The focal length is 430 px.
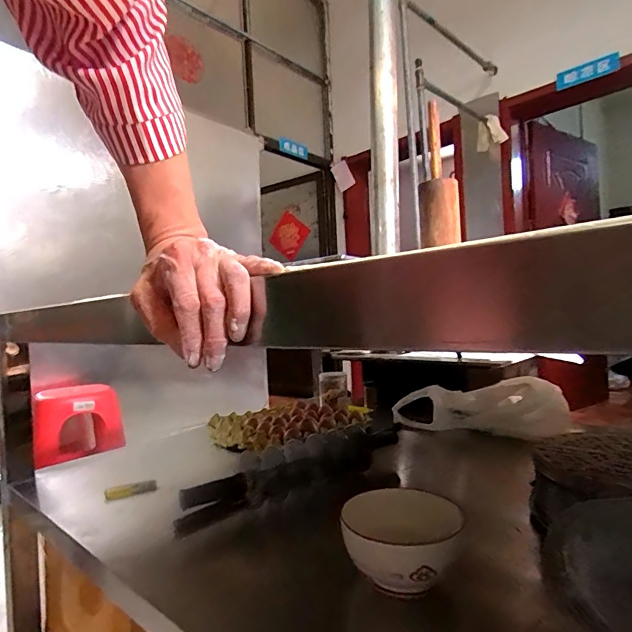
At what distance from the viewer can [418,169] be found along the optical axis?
2.209 meters

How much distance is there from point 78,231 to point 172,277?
96.60 inches

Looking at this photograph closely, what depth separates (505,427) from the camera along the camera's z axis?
3.322 feet

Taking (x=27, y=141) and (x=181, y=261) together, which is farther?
(x=27, y=141)

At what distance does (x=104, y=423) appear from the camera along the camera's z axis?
1.854m

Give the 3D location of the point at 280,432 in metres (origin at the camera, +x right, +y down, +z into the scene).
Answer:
(-0.076, 0.252, 0.929)

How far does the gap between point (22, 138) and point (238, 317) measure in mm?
2651

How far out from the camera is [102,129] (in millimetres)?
349

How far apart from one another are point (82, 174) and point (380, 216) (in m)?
1.827

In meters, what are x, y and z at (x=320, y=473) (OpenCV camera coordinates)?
(0.009, 0.297, 0.810)

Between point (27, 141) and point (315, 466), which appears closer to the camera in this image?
point (315, 466)

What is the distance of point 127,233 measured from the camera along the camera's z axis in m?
2.555

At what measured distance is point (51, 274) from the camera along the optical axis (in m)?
2.262

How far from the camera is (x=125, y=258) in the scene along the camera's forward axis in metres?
2.523

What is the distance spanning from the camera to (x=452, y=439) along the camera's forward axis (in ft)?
3.540

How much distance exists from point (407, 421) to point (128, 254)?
2039 mm

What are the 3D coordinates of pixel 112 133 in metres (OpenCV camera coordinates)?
(-0.165, -0.148, 0.347)

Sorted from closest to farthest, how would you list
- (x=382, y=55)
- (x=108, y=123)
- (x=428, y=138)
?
(x=108, y=123)
(x=382, y=55)
(x=428, y=138)

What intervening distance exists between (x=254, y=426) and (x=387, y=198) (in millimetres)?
997

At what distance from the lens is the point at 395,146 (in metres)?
1.647

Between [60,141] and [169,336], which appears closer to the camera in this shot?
[169,336]

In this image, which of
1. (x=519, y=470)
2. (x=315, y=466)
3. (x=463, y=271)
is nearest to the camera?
(x=463, y=271)

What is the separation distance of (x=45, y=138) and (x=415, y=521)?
2721 mm
